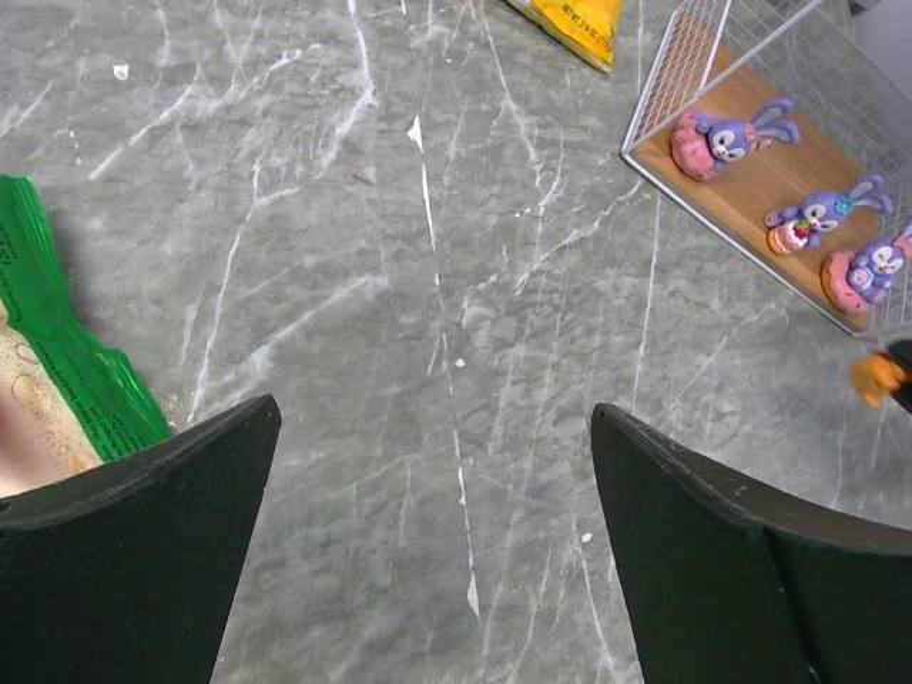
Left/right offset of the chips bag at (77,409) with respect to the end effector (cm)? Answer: Close to 13.6 cm to the left.
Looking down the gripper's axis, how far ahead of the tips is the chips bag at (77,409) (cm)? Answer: Approx. 3.0 cm.
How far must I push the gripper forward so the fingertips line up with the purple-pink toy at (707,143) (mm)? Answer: Approx. 324 mm.
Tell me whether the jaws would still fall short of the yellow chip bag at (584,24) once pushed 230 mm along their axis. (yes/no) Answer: Yes
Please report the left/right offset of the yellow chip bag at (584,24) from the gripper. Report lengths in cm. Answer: Probably 10.6 cm to the right.
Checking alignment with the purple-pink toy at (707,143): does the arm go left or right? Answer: Right, I think.
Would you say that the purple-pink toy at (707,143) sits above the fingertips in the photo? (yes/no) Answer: Yes.
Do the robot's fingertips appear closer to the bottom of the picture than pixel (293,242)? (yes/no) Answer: Yes.
